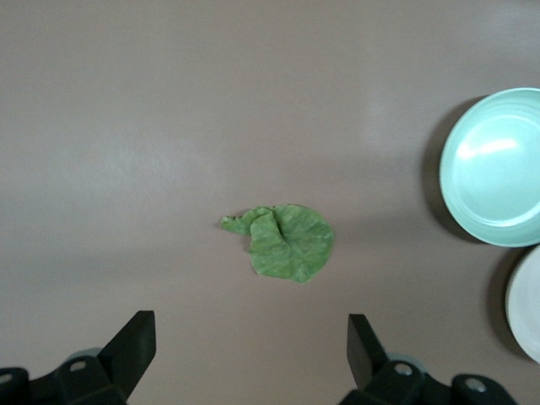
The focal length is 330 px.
* **end effector approach offset of the lettuce (inches):** 10.4
* **side offset from the jaws to the lettuce (inches):** right: 1.1
